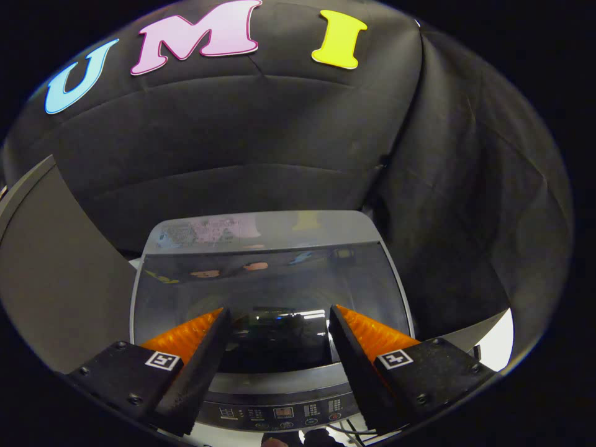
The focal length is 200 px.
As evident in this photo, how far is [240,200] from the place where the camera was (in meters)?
0.72

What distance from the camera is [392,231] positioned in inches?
31.52

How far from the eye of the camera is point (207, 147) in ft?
1.72

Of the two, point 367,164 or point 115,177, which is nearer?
point 115,177

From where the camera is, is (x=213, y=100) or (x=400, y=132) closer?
(x=213, y=100)

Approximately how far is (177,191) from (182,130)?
248 millimetres

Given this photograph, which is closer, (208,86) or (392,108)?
(208,86)

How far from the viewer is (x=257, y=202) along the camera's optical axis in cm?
74.6

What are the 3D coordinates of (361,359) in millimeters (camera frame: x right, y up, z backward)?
(35, -80, -79)

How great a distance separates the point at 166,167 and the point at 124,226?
1.261 feet

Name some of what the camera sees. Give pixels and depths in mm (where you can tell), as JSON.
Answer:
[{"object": "top-loading washing machine", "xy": [266, 397]}, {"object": "tall grey cabinet-like panel", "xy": [48, 279]}, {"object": "square black-and-white marker", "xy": [162, 360], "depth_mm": 55}]

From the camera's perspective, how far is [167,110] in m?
0.39

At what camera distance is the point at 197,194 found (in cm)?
63.8

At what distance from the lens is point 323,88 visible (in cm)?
46.8

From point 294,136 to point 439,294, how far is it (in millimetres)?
821

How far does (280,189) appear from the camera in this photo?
73.0cm

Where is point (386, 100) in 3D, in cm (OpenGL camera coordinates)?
(31.1, 48.1, -51.9)

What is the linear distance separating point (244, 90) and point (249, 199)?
1.442 feet
